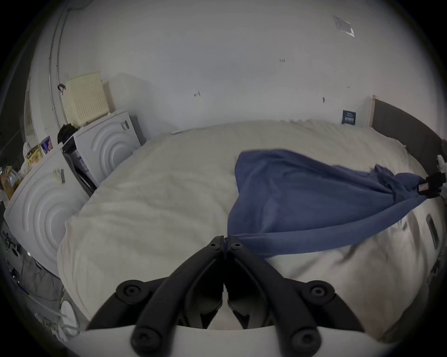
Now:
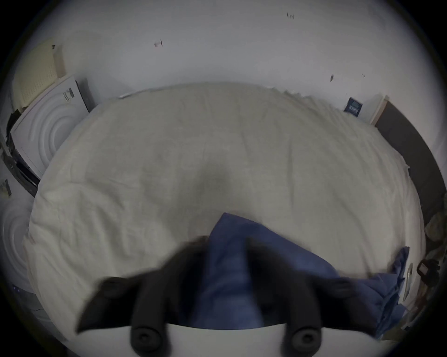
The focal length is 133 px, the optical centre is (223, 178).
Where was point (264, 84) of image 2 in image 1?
[275, 118]
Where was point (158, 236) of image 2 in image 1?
[234, 181]
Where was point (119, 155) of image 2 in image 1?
[197, 159]
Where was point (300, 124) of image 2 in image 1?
[299, 137]
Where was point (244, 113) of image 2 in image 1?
[265, 137]
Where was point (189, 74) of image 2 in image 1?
[222, 117]
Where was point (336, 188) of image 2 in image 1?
[323, 161]
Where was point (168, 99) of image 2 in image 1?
[215, 134]
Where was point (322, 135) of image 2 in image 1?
[314, 140]
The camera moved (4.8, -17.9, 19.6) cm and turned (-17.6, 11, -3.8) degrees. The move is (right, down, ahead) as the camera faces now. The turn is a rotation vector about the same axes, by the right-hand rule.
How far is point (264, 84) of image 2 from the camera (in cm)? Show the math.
Same point in image 1: (275, 118)
Lens distortion: too large to triangulate
Depth ≈ 57.3 cm
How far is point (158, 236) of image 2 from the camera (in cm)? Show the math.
Same point in image 1: (234, 181)
Lens distortion: too large to triangulate
Depth ≈ 15.0 cm
